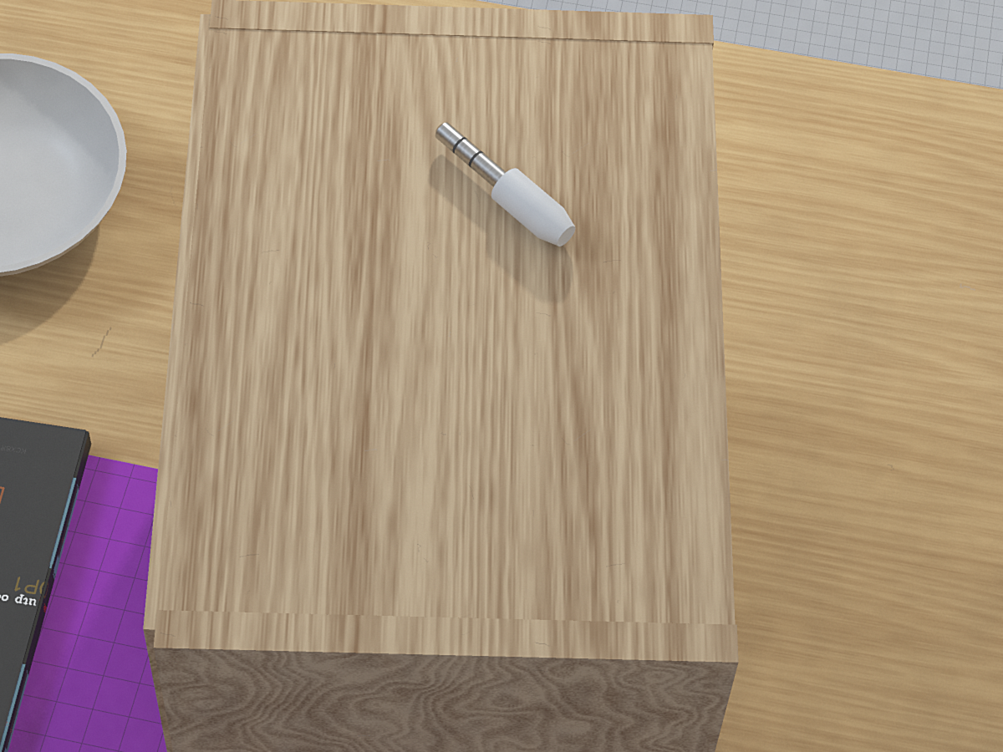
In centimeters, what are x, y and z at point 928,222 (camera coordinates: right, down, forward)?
(18.2, -6.6, 110.2)

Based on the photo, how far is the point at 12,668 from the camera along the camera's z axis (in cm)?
96.6

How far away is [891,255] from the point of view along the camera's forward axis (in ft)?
3.583

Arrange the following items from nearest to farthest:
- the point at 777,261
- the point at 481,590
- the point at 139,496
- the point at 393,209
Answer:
1. the point at 481,590
2. the point at 393,209
3. the point at 139,496
4. the point at 777,261

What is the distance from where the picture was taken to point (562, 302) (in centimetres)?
80.7

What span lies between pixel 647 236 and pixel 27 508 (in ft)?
1.011

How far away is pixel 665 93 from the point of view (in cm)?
85.2

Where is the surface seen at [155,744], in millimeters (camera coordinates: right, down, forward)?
(-129, 138, 964)

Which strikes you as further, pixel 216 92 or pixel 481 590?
pixel 216 92

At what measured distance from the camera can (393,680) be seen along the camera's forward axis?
75.8 cm

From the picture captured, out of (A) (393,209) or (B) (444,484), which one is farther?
(A) (393,209)

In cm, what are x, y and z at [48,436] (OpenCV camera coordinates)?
(-17.9, 2.4, 101.9)

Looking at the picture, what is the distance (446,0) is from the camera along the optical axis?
45.52 inches

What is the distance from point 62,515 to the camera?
3.283ft

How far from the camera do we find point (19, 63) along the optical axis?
3.594 ft

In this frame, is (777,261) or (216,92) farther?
(777,261)

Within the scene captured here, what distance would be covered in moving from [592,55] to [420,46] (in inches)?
2.25

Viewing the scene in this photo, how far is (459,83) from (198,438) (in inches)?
6.18

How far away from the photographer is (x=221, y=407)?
2.571ft

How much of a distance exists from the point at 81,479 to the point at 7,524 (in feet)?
0.124

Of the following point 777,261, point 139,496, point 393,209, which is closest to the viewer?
point 393,209

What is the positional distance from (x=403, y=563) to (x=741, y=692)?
0.869ft

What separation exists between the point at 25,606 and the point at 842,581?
316 mm
